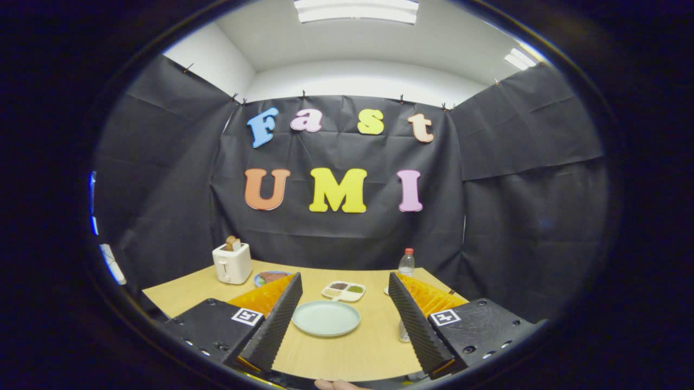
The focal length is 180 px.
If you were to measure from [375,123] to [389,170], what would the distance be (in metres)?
0.42

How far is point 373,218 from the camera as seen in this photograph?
3.567 feet

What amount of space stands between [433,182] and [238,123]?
62.66 inches

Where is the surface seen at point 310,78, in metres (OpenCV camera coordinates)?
(-0.386, -1.297, 1.224)

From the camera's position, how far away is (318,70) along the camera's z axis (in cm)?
124.9

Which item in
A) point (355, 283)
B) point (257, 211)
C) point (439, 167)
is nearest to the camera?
point (355, 283)

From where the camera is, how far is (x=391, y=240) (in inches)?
42.34

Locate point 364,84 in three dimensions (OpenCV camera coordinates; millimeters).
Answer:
(112, -1162, 1225)

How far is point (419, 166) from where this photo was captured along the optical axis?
1134mm

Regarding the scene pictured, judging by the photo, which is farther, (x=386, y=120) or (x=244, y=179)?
(x=386, y=120)

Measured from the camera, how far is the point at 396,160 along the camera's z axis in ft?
3.76

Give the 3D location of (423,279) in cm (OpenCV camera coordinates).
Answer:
(34.4, 44.9, 70.8)

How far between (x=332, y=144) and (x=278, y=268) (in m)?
0.95

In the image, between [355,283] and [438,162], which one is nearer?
[355,283]

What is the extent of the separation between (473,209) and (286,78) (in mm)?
2086

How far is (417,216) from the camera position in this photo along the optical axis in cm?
110.8

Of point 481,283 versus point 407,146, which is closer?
point 481,283

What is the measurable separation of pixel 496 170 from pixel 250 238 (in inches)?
64.55

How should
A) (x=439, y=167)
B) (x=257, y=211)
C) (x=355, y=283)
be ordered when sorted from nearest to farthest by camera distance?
(x=355, y=283) < (x=257, y=211) < (x=439, y=167)

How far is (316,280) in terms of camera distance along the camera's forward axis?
732 millimetres

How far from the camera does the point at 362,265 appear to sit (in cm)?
104.0

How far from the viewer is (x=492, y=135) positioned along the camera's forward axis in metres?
0.78

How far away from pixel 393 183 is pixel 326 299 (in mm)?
876
